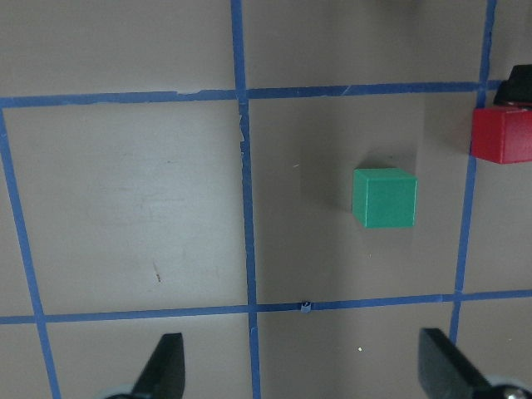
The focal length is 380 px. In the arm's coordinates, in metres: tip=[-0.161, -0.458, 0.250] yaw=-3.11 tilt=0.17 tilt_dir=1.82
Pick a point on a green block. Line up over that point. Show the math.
Green block: at (385, 193)
Spot straight below the gripper: (270, 190)
Error right in the picture ≈ 0.109 m
Error up in the picture ≈ 0.006 m
Picture right, in the arm's axes = (cos(yaw), sin(yaw)) = (cos(-3.11), sin(-3.11)) = (-1.000, -0.032)
Picture up, in the arm's axes = (-sin(yaw), cos(yaw)) = (0.032, -1.000)
Move = error right × picture right + error up × picture up = 0.109 × (-1.000, -0.032) + 0.006 × (0.032, -1.000) = (-0.109, -0.009) m
Goal = tip + move = (-0.161, -0.458) + (-0.109, -0.009) = (-0.270, -0.467) m
Distance to move = √((-0.109)² + (-0.009)²) = 0.109 m
Lined up before the move (within 0.02 m)? 0.109 ≥ 0.02, so no
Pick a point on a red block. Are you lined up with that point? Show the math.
Red block: at (501, 137)
Spot straight below the gripper: (270, 190)
Error right in the picture ≈ 0.213 m
Error up in the picture ≈ 0.058 m
Picture right, in the arm's axes = (cos(yaw), sin(yaw)) = (cos(-3.11), sin(-3.11)) = (-1.000, -0.032)
Picture up, in the arm's axes = (-sin(yaw), cos(yaw)) = (0.032, -1.000)
Move = error right × picture right + error up × picture up = 0.213 × (-1.000, -0.032) + 0.058 × (0.032, -1.000) = (-0.211, -0.065) m
Goal = tip + move = (-0.161, -0.458) + (-0.211, -0.065) = (-0.372, -0.523) m
Distance to move = √((-0.211)² + (-0.065)²) = 0.221 m
Lined up (within 0.02 m)? 0.221 ≥ 0.02, so no
